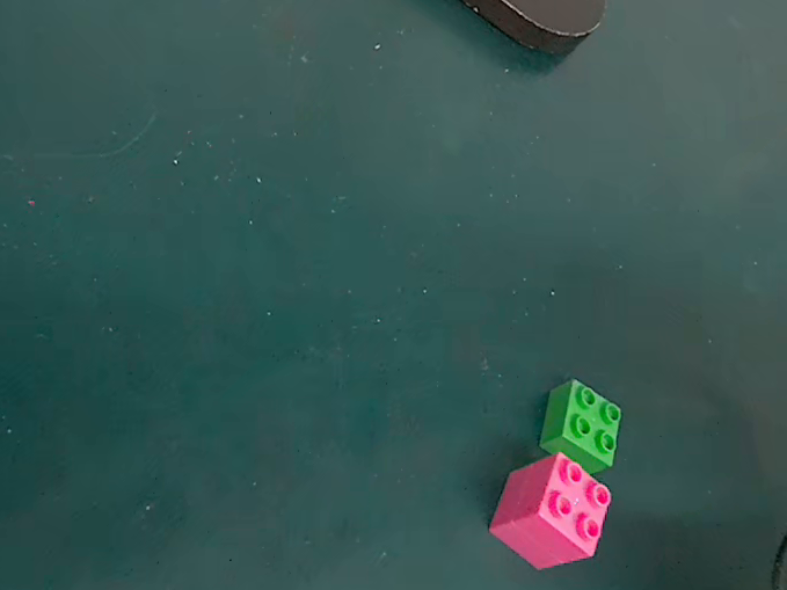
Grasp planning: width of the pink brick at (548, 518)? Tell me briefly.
Measured across, the pink brick at (548, 518) comes to 4.6 cm.

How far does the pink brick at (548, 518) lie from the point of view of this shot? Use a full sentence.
The pink brick at (548, 518) lies at roughly 32.6 cm from the camera.

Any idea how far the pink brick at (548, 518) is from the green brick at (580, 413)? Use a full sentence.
The direct distance between the pink brick at (548, 518) and the green brick at (580, 413) works out to 6.9 cm.

